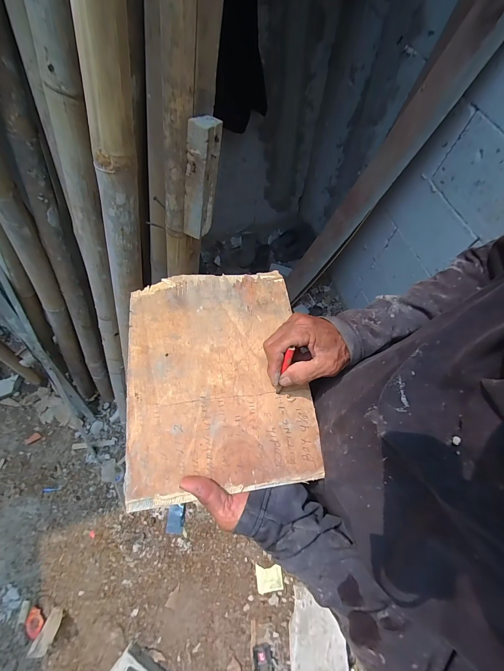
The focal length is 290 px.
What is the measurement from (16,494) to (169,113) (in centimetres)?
158.7

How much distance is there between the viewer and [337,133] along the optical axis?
50.24 inches

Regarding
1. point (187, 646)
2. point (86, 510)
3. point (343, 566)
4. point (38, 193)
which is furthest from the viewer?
point (86, 510)

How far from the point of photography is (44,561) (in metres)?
1.17

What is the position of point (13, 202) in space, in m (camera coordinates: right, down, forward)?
(-0.531, -0.297, 0.640)

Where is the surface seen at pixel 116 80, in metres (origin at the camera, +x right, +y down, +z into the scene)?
(-0.168, -0.316, 0.356)

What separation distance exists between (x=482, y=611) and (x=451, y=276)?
1.188 feet

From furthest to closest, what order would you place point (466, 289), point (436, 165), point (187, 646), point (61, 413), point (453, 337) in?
point (61, 413) > point (187, 646) > point (436, 165) > point (466, 289) > point (453, 337)

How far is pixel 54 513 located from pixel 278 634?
1026 mm

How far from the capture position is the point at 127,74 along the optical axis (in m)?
0.36

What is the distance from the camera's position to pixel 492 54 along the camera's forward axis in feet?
2.10

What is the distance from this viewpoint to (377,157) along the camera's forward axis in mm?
898

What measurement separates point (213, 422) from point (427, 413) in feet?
0.79

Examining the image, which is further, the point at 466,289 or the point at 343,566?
the point at 466,289

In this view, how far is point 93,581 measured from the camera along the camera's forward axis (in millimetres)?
1143

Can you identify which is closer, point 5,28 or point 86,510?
point 5,28

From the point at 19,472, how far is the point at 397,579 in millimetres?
1606

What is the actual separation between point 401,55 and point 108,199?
3.454 feet

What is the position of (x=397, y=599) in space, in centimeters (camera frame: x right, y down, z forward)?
(12.7, 23.0, 25.1)

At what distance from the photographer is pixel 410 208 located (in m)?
1.00

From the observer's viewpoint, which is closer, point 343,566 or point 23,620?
point 343,566

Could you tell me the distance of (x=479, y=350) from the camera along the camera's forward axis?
0.20m

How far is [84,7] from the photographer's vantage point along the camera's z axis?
1.007 ft
